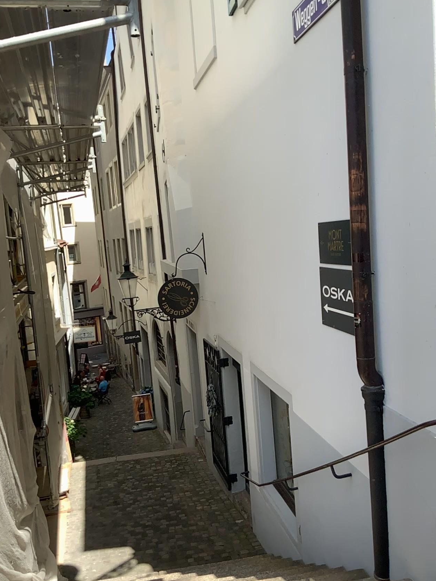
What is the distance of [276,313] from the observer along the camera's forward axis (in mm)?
4731

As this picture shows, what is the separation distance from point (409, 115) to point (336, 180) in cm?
89

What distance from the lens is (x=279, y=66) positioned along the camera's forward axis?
4.19 metres

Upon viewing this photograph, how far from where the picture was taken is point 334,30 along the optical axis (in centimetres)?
343

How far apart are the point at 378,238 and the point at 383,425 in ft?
3.41

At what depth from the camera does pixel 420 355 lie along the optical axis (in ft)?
8.80

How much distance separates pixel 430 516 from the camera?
8.68ft

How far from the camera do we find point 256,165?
4.87 meters

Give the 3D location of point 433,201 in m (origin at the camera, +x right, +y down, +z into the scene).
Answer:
(0.93, -0.38, 2.43)

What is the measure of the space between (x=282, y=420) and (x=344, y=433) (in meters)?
1.26

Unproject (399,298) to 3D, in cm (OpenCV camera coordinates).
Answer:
(92, 4, 283)

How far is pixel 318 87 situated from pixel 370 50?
0.77 m

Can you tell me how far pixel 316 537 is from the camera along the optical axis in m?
4.41

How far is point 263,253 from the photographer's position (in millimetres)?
4946

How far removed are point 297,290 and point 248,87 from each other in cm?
192

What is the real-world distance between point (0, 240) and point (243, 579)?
10.2 feet

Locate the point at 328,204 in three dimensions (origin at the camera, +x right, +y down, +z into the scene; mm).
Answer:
(707, -549, 3562)

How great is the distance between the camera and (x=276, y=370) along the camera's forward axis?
4.89 meters
